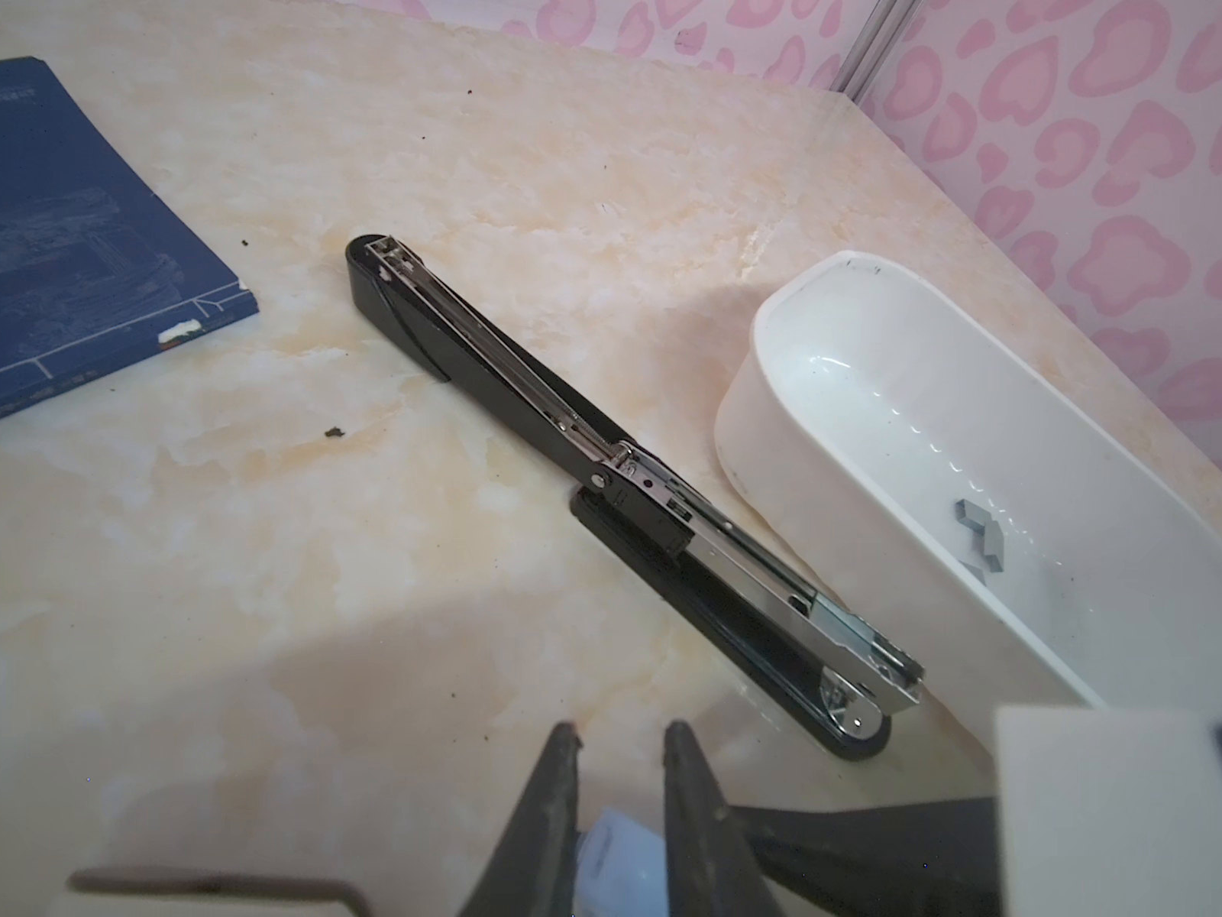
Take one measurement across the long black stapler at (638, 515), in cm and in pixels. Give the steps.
Actual span ≈ 27.9 cm
Edge pixels: (351, 280), (890, 720)
Span in pixels = √((890 − 351)² + (720 − 280)²) = 696 px
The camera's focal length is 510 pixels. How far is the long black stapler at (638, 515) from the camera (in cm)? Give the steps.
Distance = focal length × actual span / span in pixels = 510 × 27.9 / 696 = 20.4 cm
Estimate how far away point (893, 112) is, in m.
0.66
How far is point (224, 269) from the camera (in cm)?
21.0
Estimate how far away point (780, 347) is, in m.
0.29
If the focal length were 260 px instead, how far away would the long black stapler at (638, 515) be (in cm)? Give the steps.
Distance = focal length × actual span / span in pixels = 260 × 27.9 / 696 = 10.4 cm
